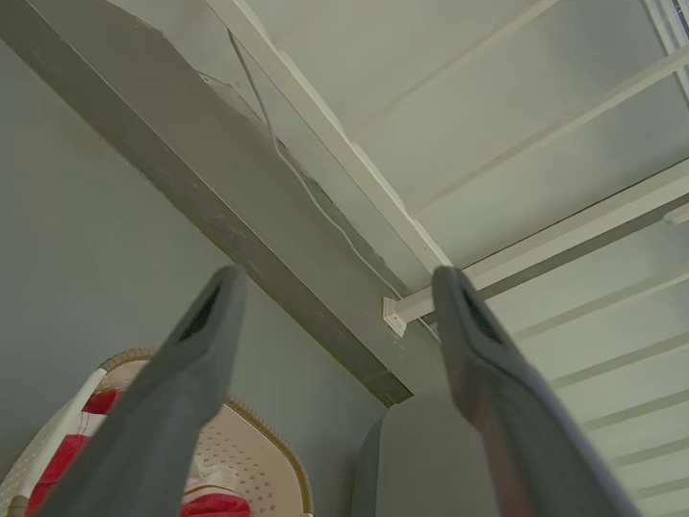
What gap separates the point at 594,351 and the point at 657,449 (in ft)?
1.140

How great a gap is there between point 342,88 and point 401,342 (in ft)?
1.860

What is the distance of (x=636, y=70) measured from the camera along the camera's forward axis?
0.907 meters

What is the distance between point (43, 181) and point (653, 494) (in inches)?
64.29

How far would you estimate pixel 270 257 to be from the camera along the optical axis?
2.658 ft

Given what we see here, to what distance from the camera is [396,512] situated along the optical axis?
24.93 inches

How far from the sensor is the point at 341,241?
3.440 ft

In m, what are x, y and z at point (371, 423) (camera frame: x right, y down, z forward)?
(0.054, 0.325, 0.935)

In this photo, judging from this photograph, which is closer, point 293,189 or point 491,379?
point 491,379

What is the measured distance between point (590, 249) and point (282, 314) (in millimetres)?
742

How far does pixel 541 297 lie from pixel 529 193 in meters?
0.290

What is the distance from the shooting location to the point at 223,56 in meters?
0.896

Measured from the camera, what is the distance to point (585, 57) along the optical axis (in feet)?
2.980

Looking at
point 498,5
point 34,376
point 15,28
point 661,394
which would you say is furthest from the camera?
point 661,394

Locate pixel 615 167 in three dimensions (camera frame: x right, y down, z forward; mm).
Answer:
(586, -199, 1037)

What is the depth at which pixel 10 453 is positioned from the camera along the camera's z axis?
41.3cm

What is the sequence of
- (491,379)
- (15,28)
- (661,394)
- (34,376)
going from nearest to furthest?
(491,379) < (34,376) < (15,28) < (661,394)

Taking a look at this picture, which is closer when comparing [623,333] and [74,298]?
[74,298]

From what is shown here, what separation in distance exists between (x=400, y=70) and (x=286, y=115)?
0.253 m

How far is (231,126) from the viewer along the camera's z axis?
89.6 cm

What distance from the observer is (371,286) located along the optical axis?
1071mm

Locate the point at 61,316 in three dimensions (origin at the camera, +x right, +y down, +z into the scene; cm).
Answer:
(-32.3, 6.6, 51.8)

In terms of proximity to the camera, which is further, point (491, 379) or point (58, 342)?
point (58, 342)
